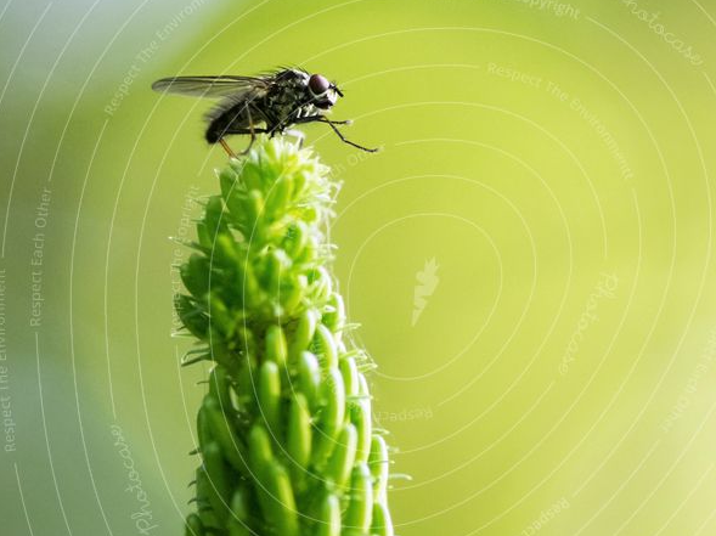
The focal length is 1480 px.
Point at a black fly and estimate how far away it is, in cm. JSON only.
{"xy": [263, 101], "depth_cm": 6.3}
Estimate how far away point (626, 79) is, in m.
0.077
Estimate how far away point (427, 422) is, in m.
0.073
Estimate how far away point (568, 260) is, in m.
0.076
